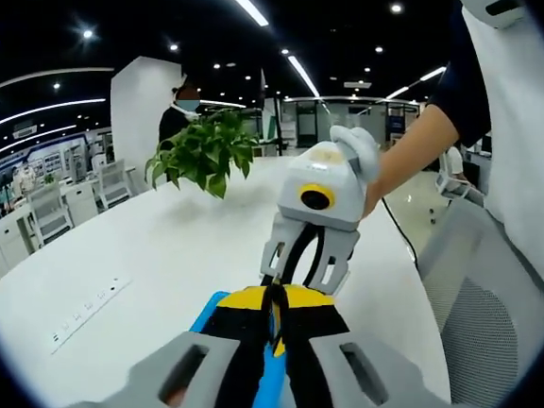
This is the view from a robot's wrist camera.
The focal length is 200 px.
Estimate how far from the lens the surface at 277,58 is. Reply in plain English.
From where the picture was taken, the surface at 277,58 is about 133.0 inches away.
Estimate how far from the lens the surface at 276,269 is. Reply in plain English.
From where the picture was taken, the surface at 276,269 is about 6.7 inches away.
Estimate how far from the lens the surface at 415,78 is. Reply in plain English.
From where the picture was taken, the surface at 415,78 is about 132.4 inches away.
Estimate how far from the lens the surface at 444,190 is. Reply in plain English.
From where the picture was taken, the surface at 444,190 is about 64.2 inches away.
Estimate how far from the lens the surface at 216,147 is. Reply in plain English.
From where the picture was taken, the surface at 216,147 is about 21.0 inches away.
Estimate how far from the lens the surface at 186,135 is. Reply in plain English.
From where the picture was taken, the surface at 186,135 is about 23.3 inches away.
